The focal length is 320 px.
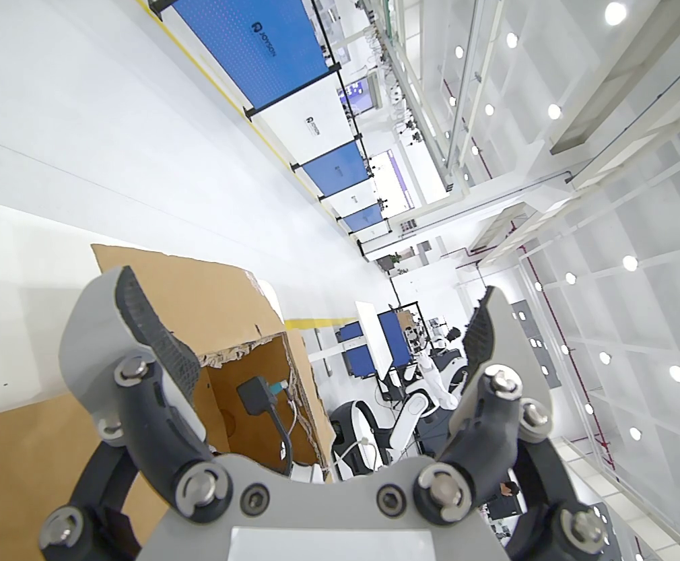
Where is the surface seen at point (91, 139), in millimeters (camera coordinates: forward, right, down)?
(1287, -1074, -608)

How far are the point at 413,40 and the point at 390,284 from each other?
526.8cm

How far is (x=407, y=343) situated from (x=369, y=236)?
436.9 cm

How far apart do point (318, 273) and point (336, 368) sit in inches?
49.39

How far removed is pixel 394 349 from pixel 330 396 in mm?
794

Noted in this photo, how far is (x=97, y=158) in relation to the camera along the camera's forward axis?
1.28 metres

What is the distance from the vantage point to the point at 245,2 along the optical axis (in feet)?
8.16

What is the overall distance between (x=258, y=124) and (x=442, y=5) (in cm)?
462.3

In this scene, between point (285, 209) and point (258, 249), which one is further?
point (285, 209)

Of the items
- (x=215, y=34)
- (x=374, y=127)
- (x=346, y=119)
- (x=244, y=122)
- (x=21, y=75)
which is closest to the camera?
(x=21, y=75)

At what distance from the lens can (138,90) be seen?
176.1 cm

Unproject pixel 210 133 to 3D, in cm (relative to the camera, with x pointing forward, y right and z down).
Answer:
(253.1, -105.3, -119.5)

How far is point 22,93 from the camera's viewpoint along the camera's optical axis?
101.8 centimetres

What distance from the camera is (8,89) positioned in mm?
969

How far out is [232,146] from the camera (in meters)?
2.91

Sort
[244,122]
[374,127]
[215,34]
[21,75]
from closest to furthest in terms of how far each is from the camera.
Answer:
1. [21,75]
2. [215,34]
3. [244,122]
4. [374,127]

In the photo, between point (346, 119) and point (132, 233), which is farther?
point (346, 119)

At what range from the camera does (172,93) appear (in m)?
2.15

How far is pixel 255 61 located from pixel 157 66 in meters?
1.26

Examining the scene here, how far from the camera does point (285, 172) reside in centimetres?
444.1

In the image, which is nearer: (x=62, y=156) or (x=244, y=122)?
(x=62, y=156)

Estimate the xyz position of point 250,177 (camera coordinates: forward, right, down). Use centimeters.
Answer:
(309.0, -87.0, -100.5)

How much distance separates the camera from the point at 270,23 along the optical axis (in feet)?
9.02
